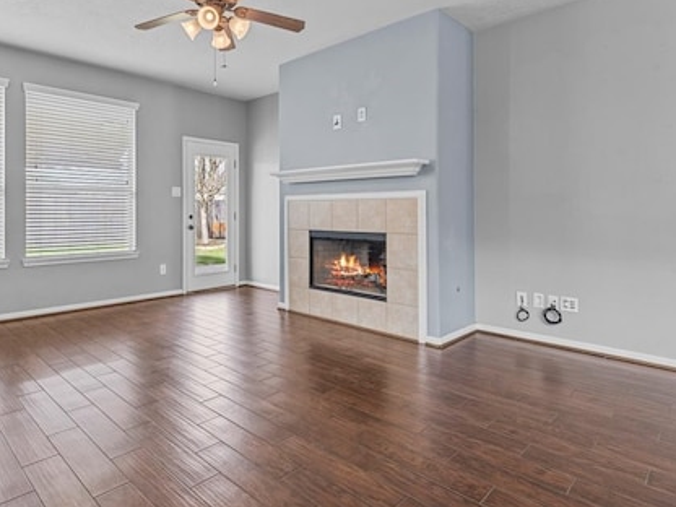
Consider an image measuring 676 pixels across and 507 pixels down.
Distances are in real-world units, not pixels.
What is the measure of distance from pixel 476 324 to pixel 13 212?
486cm

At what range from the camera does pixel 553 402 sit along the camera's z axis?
114 inches

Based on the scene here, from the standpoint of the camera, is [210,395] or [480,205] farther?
[480,205]

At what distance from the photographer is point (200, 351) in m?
3.46

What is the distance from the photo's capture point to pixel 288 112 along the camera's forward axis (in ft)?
16.3

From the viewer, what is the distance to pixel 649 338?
3712 millimetres

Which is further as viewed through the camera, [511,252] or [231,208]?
[231,208]

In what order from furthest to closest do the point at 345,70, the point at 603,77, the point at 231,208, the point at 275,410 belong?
the point at 231,208 → the point at 345,70 → the point at 603,77 → the point at 275,410

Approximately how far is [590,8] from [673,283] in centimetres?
222

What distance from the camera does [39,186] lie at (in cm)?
427

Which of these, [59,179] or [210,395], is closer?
[210,395]

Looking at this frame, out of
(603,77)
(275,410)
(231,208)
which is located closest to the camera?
(275,410)

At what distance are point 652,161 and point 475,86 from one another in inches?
60.8

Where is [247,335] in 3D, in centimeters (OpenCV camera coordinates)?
(-87, 76, 398)

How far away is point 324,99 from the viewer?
4619mm

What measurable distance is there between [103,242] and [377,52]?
12.4 ft

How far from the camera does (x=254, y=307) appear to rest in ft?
17.0

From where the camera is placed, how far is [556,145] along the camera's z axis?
397cm

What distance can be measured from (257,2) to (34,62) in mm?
2710

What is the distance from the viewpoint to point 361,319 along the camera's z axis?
4408 mm

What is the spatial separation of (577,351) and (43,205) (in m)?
5.35

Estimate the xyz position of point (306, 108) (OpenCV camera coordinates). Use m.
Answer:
(-0.39, -1.64, 4.79)

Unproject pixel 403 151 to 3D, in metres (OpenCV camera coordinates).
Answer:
(0.56, -0.93, 4.05)
